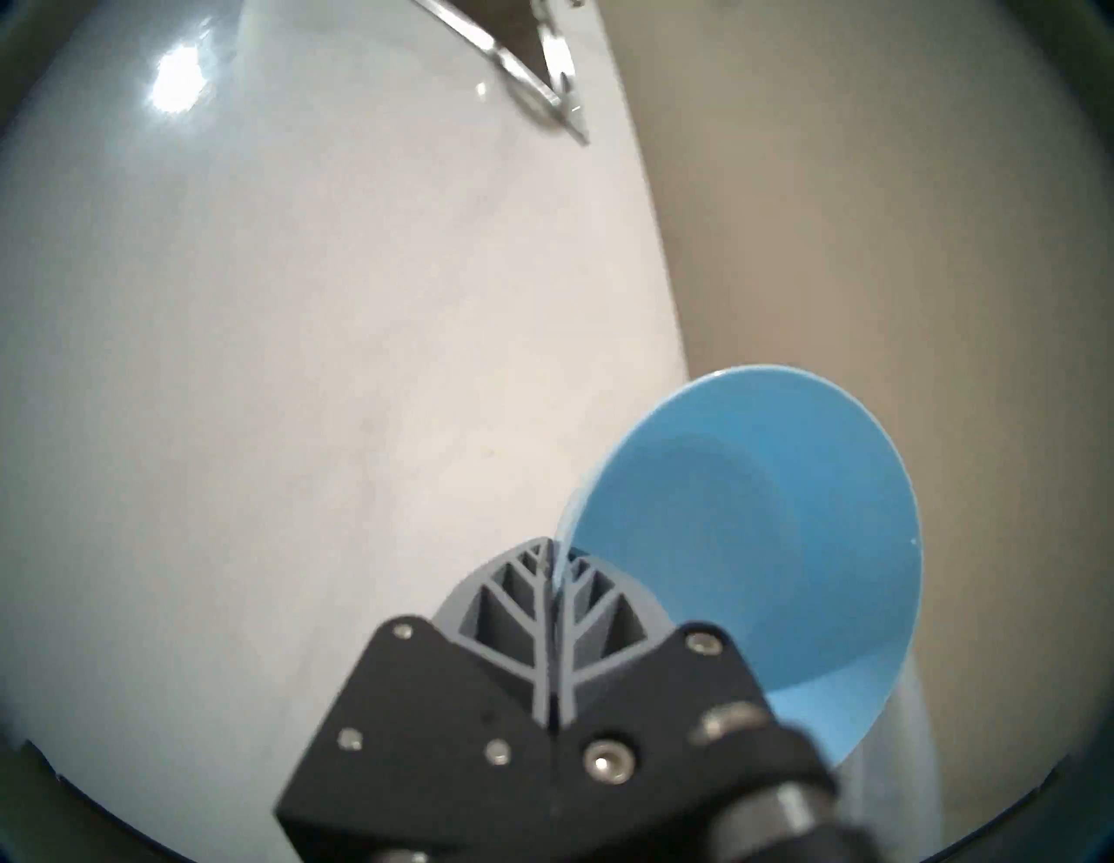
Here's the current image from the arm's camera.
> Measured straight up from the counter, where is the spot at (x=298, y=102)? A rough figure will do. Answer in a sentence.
It's 0cm up.
